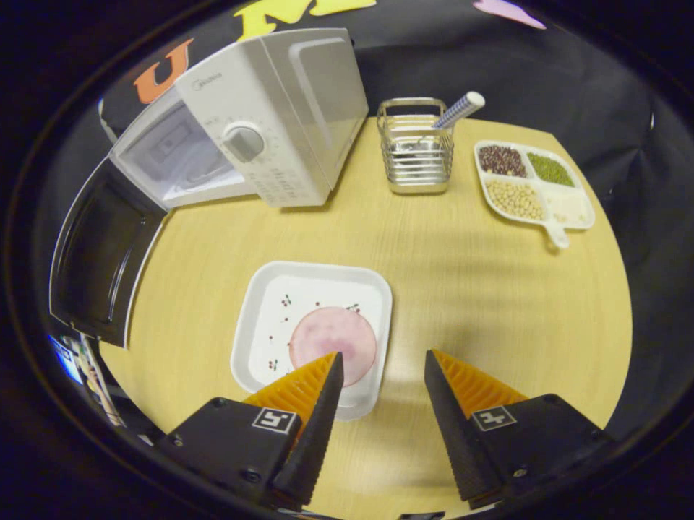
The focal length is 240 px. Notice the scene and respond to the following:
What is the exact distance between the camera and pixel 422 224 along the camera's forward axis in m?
0.236

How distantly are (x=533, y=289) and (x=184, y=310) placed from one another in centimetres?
44.2

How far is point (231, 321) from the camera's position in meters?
0.245

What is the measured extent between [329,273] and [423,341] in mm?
115

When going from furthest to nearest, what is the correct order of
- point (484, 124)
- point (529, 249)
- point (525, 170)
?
point (484, 124) > point (525, 170) > point (529, 249)

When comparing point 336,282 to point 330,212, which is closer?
point 336,282

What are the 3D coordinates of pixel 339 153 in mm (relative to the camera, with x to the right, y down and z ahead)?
(-14, -161, 280)

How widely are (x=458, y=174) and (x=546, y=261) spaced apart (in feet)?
0.541

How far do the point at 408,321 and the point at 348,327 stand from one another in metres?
0.055

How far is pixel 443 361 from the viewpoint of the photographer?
116 mm

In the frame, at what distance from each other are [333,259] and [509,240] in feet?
0.626

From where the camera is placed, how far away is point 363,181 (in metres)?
0.290

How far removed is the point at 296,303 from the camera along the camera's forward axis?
0.756 ft

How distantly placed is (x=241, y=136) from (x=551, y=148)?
0.459 metres

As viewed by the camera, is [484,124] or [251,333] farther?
[484,124]

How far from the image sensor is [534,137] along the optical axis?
0.256 metres

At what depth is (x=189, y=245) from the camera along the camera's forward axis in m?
0.336

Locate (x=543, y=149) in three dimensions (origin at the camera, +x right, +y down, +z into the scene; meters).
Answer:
(0.292, -0.200, 0.218)

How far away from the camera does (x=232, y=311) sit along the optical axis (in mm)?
251

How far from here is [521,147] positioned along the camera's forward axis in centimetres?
23.2

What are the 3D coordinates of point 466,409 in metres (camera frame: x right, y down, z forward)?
(0.047, 0.071, 0.067)

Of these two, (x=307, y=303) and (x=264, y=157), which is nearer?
(x=264, y=157)

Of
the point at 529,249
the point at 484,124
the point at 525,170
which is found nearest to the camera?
the point at 529,249
